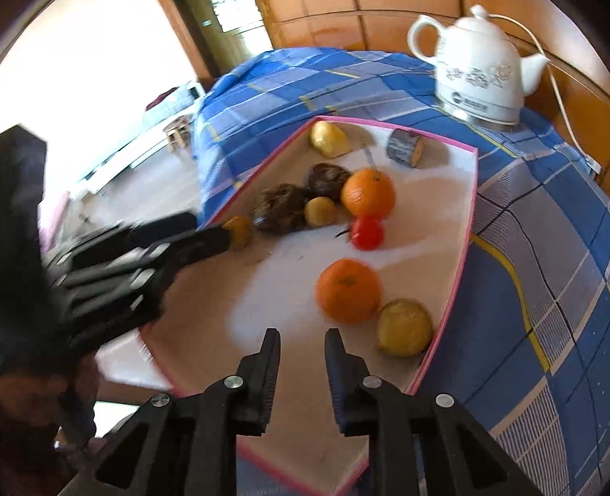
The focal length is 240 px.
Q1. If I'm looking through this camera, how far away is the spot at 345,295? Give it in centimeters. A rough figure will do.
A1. Depth: 13 centimeters.

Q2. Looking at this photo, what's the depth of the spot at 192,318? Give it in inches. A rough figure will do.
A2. It's about 7 inches away.

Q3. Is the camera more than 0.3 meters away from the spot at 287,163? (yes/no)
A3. No

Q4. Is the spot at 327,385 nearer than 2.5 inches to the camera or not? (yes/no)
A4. No

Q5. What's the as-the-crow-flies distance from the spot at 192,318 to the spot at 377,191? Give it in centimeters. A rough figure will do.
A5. Just about 18 centimeters.

